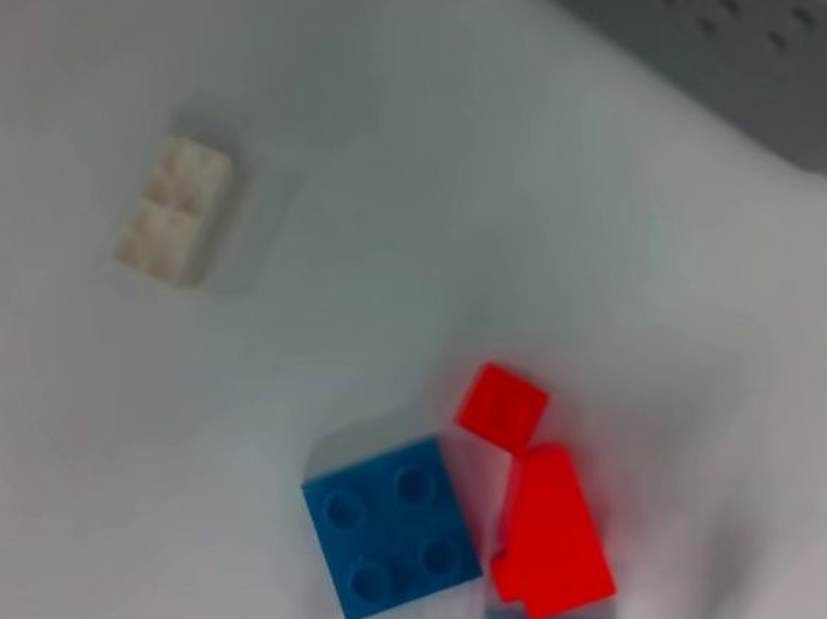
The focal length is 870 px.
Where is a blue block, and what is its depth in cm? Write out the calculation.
Location: (393, 527)
Edge pixels: (366, 460), (416, 600)
Apparent size = √((416 − 366)² + (600 − 460)²) = 149 px
Physical size ≈ 3.0 cm
Depth = focal length × physical size ÷ apparent size = 870 × 3.0 ÷ 149 = 17.5 cm
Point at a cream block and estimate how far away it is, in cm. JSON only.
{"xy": [179, 211], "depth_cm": 19.2}
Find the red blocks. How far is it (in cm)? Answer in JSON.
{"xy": [546, 533], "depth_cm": 18.2}
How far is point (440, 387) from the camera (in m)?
0.20
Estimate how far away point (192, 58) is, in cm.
20.3
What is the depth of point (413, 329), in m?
0.20
